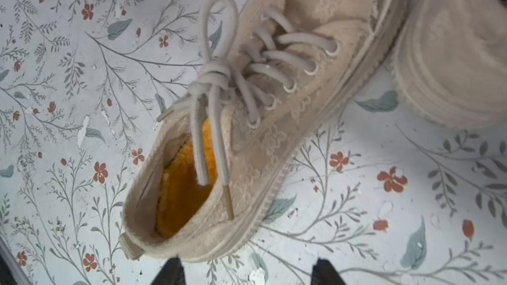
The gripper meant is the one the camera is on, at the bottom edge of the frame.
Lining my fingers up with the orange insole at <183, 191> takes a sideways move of 4.2 cm left.
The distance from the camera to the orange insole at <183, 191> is 18.1 cm.
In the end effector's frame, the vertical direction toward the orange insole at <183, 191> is down.
